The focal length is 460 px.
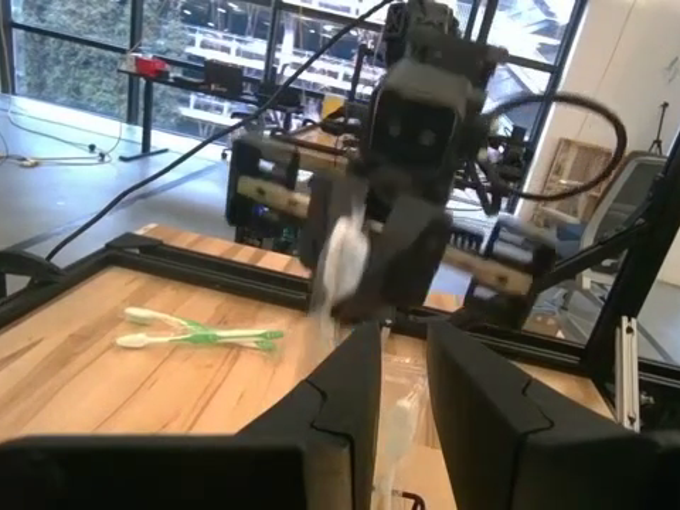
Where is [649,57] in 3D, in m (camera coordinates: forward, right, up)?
(3.540, 2.496, 1.596)

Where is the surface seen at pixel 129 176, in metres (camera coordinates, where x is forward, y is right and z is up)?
(3.884, -1.736, 0.651)

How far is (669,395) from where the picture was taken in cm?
62.6

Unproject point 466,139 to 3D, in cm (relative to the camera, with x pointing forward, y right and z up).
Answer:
(23.8, 6.7, 6.1)

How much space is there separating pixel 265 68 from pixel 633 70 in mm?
3141

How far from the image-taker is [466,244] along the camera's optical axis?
0.24 metres

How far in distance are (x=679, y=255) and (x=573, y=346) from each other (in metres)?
3.89

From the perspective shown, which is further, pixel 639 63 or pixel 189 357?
pixel 639 63

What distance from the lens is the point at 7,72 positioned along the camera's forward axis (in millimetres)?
4572

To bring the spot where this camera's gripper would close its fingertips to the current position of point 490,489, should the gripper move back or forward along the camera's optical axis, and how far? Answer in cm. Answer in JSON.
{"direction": "back", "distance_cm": 4.2}

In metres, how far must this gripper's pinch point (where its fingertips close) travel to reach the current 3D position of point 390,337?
0.55

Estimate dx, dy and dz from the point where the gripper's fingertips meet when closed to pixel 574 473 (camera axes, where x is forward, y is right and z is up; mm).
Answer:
(-64, 8, -2)

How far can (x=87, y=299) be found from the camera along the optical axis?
593mm

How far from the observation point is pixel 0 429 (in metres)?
0.39

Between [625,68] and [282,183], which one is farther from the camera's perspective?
[625,68]

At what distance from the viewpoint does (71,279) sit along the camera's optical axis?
0.61 meters

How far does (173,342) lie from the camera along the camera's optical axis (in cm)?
54.2

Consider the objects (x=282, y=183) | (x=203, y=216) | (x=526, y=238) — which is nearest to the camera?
(x=526, y=238)

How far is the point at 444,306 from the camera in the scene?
0.74 m

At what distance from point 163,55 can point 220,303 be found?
436.4 cm

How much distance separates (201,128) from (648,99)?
3.92m

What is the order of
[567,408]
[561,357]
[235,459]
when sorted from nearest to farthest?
1. [235,459]
2. [567,408]
3. [561,357]

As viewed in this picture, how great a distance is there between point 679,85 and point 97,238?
173.85 inches

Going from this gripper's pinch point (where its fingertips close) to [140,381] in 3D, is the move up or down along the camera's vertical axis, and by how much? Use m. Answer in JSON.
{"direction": "down", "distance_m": 0.109}

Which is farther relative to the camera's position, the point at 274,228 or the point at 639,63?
the point at 639,63

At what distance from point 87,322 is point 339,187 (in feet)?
1.47

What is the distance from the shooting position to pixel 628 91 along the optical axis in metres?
3.64
